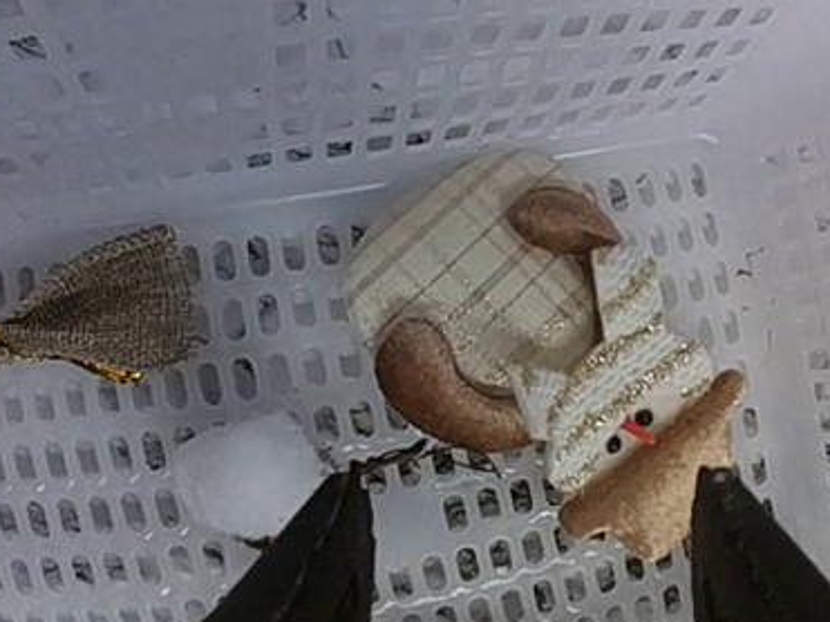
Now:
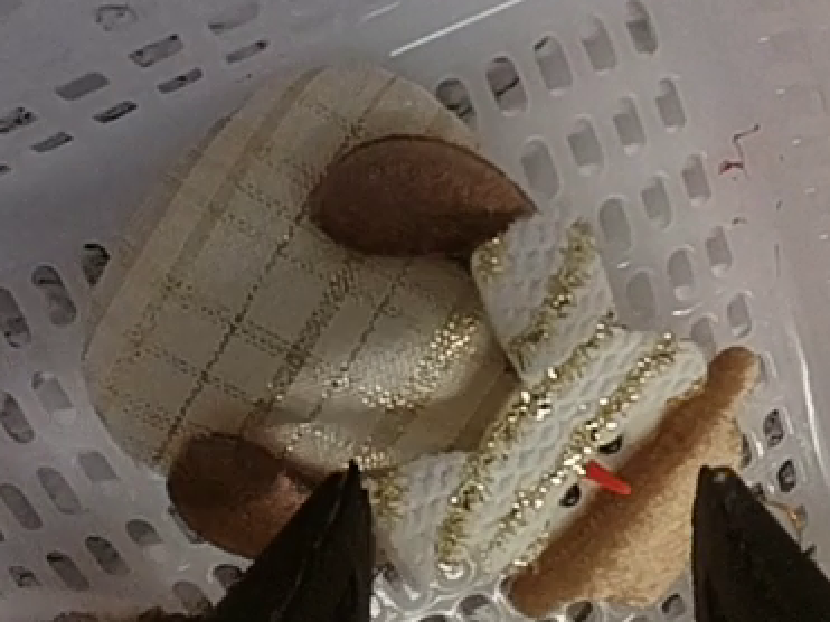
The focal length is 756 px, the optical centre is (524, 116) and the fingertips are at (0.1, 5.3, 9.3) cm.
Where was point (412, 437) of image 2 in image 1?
[535, 360]
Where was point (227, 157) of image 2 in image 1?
[465, 179]
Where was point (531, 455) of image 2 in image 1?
[599, 390]
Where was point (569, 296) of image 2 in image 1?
[639, 289]
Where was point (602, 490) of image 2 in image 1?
[635, 445]
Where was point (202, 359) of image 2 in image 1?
[425, 280]
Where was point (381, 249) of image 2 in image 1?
[542, 243]
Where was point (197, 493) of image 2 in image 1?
[400, 351]
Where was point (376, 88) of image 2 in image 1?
[553, 166]
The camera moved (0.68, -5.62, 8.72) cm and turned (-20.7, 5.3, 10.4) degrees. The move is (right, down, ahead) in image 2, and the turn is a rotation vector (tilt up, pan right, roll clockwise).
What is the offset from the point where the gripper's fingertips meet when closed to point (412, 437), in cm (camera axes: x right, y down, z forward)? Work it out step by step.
Same point in image 1: (535, 360)
Lens distortion: noticeable, but triangulation still works here
Corrected for the turn = (535, 360) rotated by (20.7, -5.3, -10.4) degrees = (483, 81)
Disparity in y = 81 − 437 = -356 px
Pixels from centre = 81 − 116 = -35 px
Depth = (focal length × move down − pixels from centre × move ahead) / disparity = (756 × (-5.62) − (-35) × 8.72) / (-356) = (-4248.72 − (-305.2)) / (-356) = -3943.52 / (-356) = 11.1 cm
Right of the camera ≈ -1.8 cm
Down from the camera ≈ 5.1 cm
Offset = (right, down, depth) − fingertips = (-1.8, 5.1, 11.1) − (0.1, 5.3, 9.3) = (-1.9, -0.2, 1.8) cm
If I closed now, would that point be between the fingertips? no
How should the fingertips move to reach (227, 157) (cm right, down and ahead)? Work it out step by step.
Same point in image 1: (465, 179)
Lens distortion: noticeable, but triangulation still works here
Corrected for the turn = (465, 179) rotated by (20.7, -5.3, -10.4) degrees = (378, -82)
Disparity in y = -82 − 157 = -239 px
Pixels from centre = -82 − 116 = -198 px
Depth = (focal length × move down − pixels from centre × move ahead) / disparity = (756 × (-5.62) − (-198) × 8.72) / (-239) = (-4248.72 − (-1726.56)) / (-239) = -2522.16 / (-239) = 10.6 cm
Right of the camera ≈ -4.4 cm
Down from the camera ≈ 0.6 cm
Offset = (right, down, depth) − fingertips = (-4.4, 0.6, 10.6) − (0.1, 5.3, 9.3) = (-4.5, -4.7, 1.3) cm
If I closed now, would that point be between the fingertips? no
